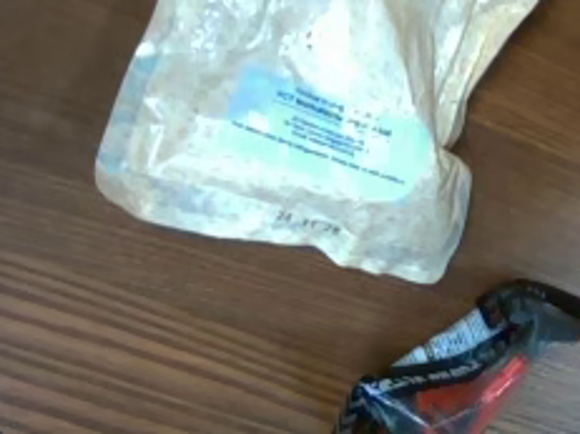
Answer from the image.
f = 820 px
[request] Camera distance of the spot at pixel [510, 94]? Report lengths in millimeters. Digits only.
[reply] 362
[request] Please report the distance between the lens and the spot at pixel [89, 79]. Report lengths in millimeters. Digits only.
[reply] 325
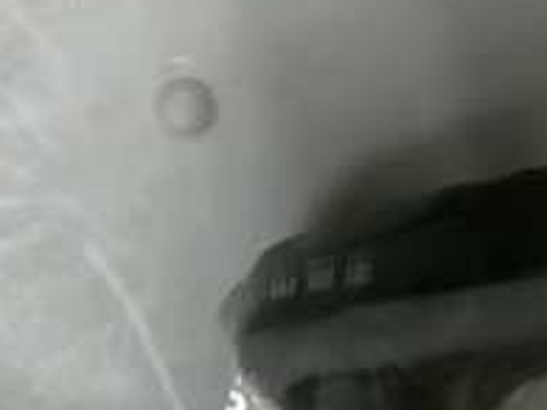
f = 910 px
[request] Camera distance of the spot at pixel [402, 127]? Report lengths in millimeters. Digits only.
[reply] 101
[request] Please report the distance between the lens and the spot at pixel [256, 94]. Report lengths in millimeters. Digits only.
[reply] 101
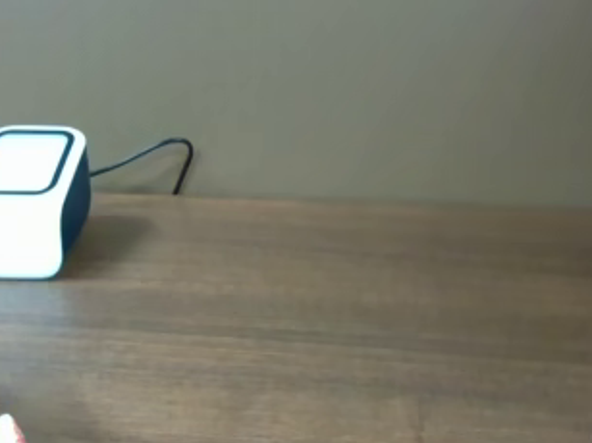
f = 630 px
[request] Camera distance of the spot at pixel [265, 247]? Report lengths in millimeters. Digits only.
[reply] 541
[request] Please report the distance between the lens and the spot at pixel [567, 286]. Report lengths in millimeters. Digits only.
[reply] 495
